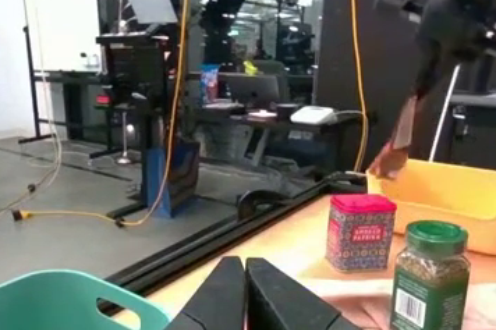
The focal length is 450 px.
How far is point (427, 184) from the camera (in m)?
0.716
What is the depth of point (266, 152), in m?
3.544
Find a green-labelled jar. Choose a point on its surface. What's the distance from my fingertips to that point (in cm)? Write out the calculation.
Where the fingertips would meet: pixel (231, 279), depth ≈ 11.0 cm
Green-labelled jar: pixel (431, 281), depth ≈ 34.2 cm
Forward = object depth − fingertip depth = 34.2 − 11.0 = 23.2 cm
Right of the fingertips ≈ 17.4 cm
Down from the fingertips ≈ 4.3 cm
Total distance = √(forward² + right² + down²) = √(23.2² + 17.4² + 4.3²) = 29.3 cm
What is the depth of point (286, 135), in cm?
337.7
